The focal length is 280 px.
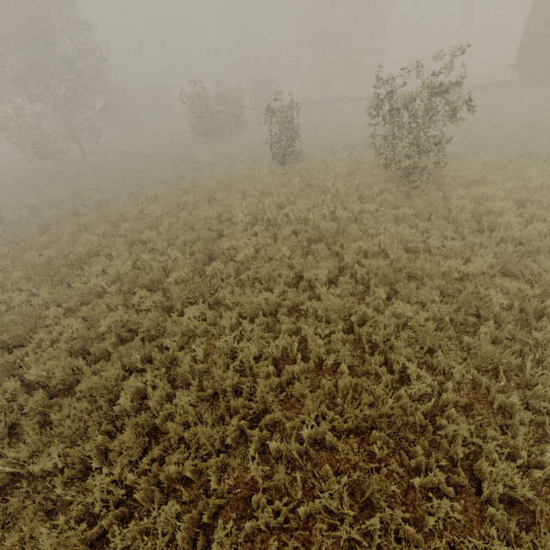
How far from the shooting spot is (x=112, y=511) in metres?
3.73

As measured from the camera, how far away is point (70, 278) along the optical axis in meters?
9.01

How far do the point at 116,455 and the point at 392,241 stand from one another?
7.61m

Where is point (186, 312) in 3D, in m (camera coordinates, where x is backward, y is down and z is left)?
(-6.33, 0.86, 2.03)

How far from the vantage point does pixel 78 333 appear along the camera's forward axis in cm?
665

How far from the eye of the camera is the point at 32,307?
7.64m

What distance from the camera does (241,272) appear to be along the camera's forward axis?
26.3 ft

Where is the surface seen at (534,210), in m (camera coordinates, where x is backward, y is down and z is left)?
(-7.61, -1.80, -7.19)

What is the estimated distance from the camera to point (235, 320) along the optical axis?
6254 millimetres

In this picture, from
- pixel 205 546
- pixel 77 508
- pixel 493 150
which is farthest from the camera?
pixel 493 150

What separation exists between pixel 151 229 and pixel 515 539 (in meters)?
11.8

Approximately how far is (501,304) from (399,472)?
3984mm

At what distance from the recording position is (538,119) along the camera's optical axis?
13.7 metres

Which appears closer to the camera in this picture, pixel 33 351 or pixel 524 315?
pixel 524 315

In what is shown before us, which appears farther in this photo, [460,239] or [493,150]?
[493,150]

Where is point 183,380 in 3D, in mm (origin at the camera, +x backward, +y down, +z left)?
(-5363, 2053, 1785)

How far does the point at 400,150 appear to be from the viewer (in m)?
9.62

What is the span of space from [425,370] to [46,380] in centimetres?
739

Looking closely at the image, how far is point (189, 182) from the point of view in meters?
15.0

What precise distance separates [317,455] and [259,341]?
229 centimetres

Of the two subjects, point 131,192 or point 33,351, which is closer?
point 33,351

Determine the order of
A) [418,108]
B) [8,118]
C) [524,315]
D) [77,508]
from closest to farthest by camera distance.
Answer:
[77,508], [524,315], [418,108], [8,118]
